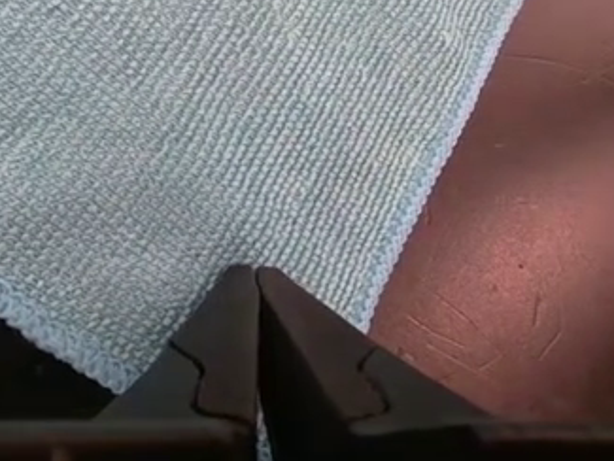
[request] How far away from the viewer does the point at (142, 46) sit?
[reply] 0.104 meters
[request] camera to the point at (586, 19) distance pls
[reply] 0.166 meters
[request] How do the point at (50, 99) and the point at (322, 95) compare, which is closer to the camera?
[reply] the point at (50, 99)
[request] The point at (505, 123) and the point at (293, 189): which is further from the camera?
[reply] the point at (505, 123)
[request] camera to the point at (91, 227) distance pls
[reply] 0.099 meters
